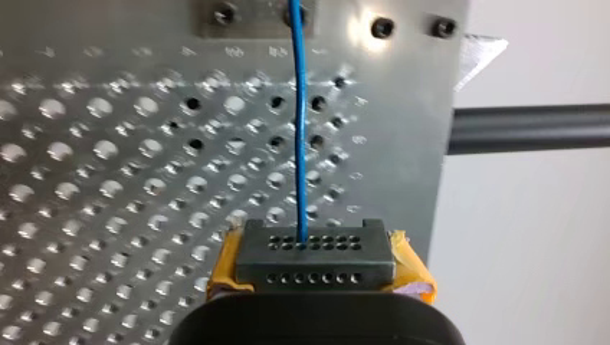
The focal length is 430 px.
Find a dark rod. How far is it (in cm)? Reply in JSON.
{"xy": [556, 127], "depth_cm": 27.4}
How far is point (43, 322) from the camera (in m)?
0.232
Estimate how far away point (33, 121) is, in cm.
19.3
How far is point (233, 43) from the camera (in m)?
0.195
